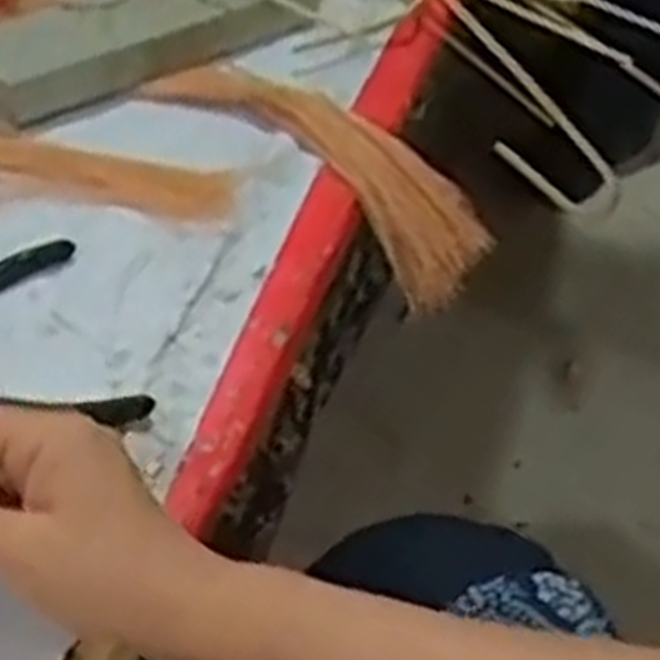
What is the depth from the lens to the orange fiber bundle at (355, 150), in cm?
71.8
